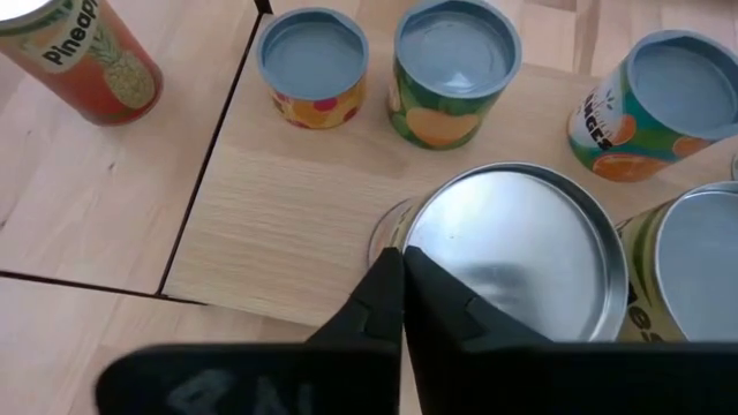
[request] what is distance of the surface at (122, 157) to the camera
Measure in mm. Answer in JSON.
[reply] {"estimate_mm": 269}
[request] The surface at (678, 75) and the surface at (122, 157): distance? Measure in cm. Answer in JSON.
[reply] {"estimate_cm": 34.8}
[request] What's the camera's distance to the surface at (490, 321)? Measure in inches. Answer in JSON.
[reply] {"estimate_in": 2.6}
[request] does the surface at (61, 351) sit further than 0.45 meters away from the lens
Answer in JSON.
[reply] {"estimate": false}
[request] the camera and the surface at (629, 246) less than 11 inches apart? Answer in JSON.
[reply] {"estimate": true}
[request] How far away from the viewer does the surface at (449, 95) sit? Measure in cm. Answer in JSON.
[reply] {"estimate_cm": 18.0}
